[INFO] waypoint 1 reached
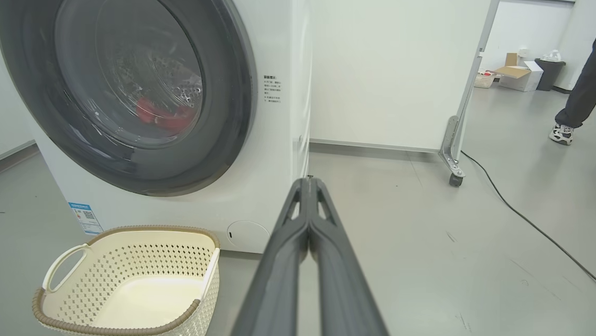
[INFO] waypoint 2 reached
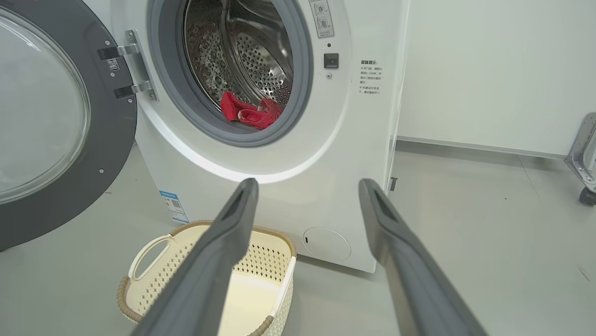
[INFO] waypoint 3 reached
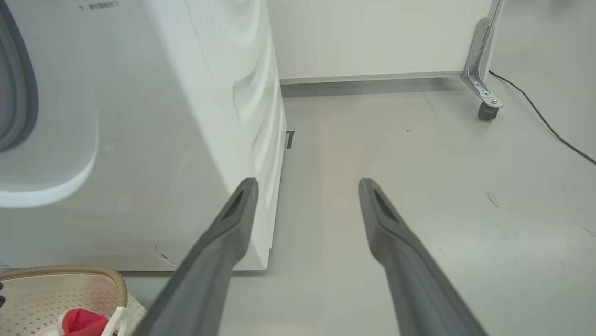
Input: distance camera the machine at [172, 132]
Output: 23.4 centimetres.
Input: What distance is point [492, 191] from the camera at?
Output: 53.5 centimetres.
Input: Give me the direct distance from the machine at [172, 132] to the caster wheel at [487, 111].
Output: 81.1 centimetres.
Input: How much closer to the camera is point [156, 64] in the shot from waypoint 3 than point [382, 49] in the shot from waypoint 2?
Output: 13.8 centimetres.
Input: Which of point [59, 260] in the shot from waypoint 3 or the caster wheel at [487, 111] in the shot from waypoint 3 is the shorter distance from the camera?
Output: Point [59, 260] in the shot from waypoint 3.
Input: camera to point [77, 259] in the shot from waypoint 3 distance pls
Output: 40.5 centimetres.
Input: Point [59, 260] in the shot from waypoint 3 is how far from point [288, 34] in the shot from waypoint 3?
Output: 74.5 centimetres.
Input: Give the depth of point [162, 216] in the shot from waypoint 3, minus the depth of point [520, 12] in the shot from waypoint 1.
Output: -221.7 centimetres.
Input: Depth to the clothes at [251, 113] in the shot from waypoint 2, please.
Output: 56.8 centimetres.
